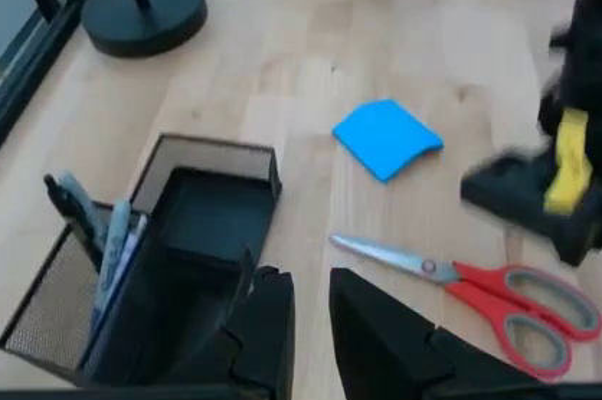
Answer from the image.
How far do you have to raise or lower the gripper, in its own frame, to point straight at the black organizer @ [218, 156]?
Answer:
down by 4.4 centimeters
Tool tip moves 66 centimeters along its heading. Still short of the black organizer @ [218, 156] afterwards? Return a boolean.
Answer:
false
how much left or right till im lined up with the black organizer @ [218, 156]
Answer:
left by 5.1 centimeters
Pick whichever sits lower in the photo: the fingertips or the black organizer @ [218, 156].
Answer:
the fingertips
